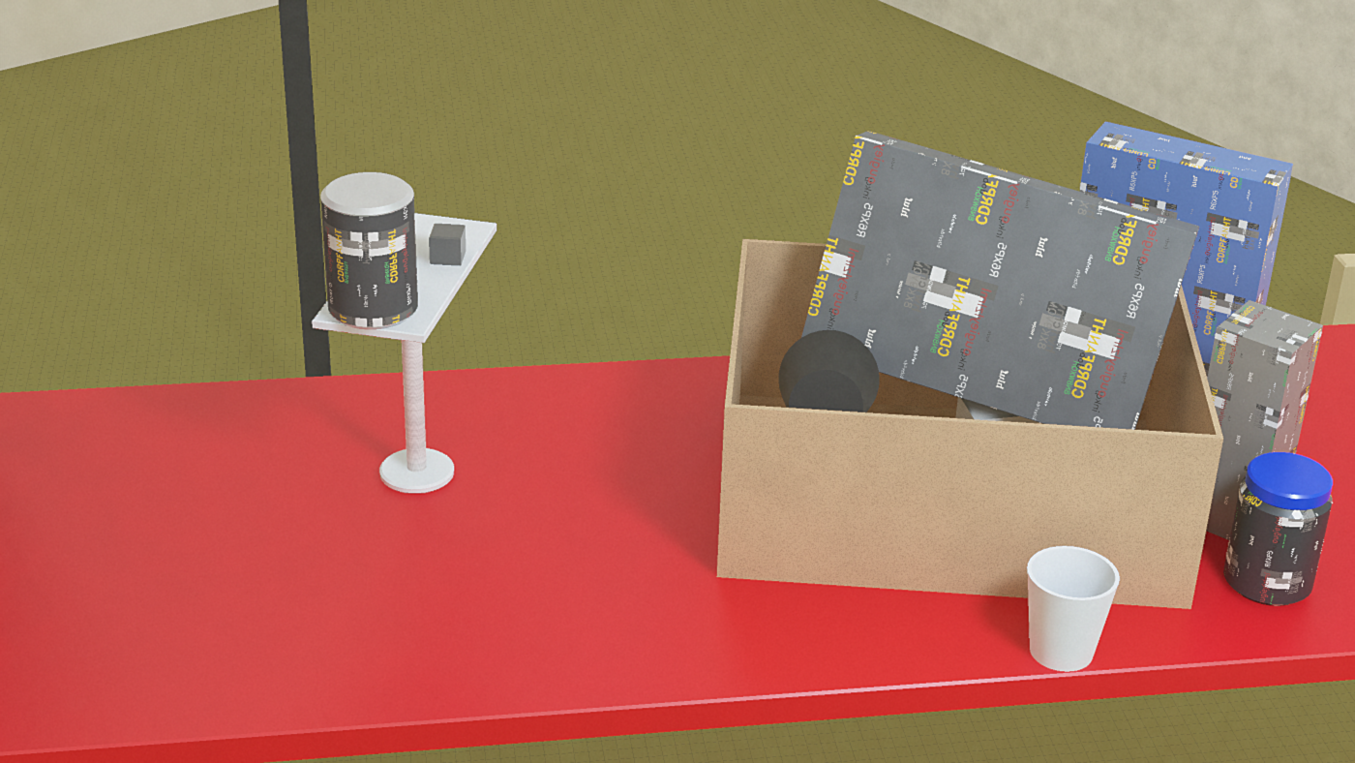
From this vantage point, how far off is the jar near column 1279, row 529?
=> 1.74 m
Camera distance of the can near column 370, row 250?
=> 1.68 m
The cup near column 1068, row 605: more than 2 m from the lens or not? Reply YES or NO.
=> NO
